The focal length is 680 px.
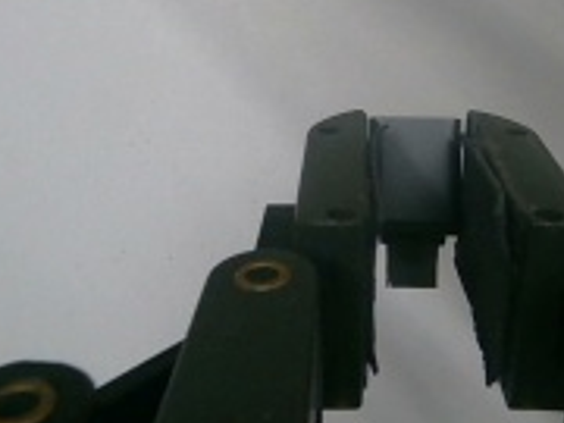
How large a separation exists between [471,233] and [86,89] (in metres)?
0.12

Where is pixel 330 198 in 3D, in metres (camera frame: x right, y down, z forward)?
(0.006, -0.002, 0.082)

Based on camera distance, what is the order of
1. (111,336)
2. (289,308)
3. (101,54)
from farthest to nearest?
1. (101,54)
2. (111,336)
3. (289,308)

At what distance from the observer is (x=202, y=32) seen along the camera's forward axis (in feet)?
0.59

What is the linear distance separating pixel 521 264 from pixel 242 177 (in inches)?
3.93

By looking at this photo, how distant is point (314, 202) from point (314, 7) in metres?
0.11

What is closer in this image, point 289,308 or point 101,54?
point 289,308

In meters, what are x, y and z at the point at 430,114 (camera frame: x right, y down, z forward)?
(0.036, -0.023, 0.160)

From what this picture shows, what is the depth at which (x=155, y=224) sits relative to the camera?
16.9cm

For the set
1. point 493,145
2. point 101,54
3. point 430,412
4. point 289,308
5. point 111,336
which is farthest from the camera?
point 101,54

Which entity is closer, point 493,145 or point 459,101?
point 493,145

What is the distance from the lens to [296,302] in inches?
2.73

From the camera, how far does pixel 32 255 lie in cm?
17.4

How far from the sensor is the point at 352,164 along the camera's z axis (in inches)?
3.55

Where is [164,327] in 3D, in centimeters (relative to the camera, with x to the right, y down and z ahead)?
(-2.6, 2.6, 16.2)

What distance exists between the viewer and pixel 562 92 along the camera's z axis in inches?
6.06

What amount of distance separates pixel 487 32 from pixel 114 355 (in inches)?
4.61

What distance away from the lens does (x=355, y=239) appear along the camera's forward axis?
77 millimetres

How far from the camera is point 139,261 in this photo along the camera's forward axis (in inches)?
6.60

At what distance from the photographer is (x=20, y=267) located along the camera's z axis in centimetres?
17.4

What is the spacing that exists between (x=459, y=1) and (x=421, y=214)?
0.297ft

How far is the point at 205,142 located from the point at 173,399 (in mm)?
118

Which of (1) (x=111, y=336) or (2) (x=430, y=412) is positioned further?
(1) (x=111, y=336)
